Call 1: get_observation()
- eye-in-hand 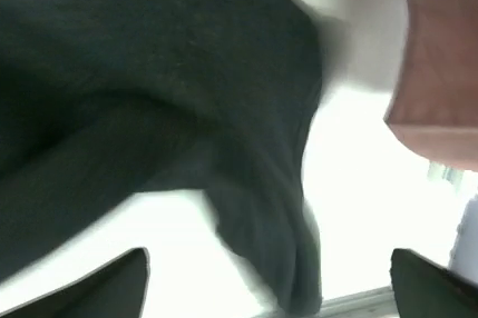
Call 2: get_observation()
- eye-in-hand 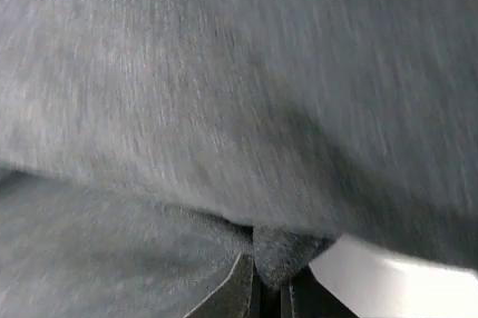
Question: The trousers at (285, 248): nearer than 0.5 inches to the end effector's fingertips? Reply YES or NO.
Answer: NO

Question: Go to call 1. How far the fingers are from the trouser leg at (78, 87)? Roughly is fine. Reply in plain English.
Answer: My estimate: 6 inches.

